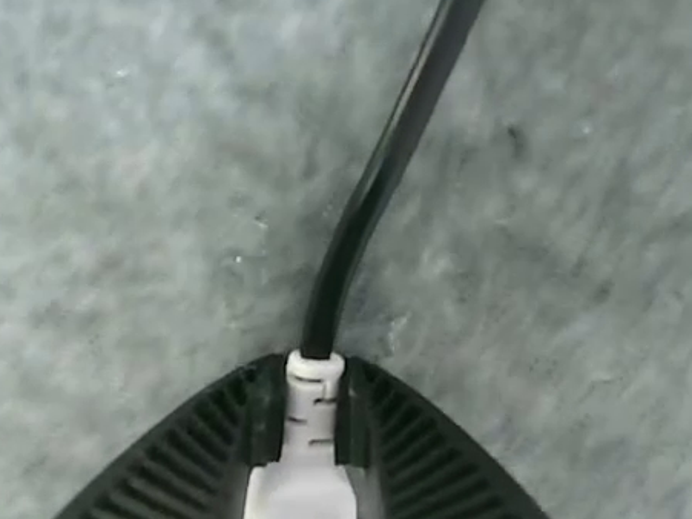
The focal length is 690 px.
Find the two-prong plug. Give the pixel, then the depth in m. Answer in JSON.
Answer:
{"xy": [301, 512], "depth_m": 0.119}

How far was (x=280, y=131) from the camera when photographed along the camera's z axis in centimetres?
10.6

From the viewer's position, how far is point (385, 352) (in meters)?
0.118

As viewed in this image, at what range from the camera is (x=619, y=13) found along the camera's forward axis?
3.97 inches

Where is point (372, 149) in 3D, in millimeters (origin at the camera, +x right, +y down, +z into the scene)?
(4, -17, 107)

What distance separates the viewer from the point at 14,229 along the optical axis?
0.111m

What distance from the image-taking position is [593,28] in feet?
0.333

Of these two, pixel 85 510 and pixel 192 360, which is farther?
pixel 192 360

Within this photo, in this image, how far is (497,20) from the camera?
0.101 meters

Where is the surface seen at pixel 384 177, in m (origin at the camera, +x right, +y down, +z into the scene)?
(0.006, -0.012, 0.105)

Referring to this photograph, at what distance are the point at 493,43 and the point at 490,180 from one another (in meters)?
0.020

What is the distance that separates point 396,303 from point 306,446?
2.9 cm

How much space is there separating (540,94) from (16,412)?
0.334ft

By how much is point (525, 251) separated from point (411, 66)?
0.035 metres

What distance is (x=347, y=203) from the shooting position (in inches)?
4.30

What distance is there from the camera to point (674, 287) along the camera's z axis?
115 mm
